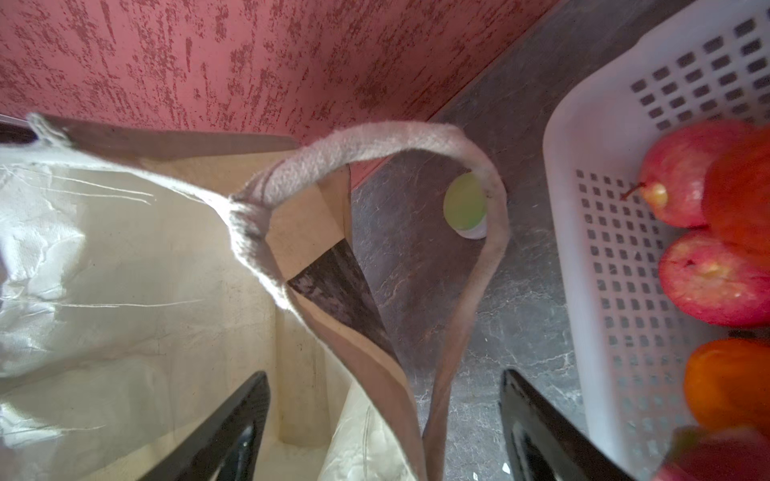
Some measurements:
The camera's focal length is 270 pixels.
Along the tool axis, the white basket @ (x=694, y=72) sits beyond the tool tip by 4.6 inches.
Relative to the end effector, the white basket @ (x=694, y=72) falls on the right.
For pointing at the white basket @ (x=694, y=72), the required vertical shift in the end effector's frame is up.
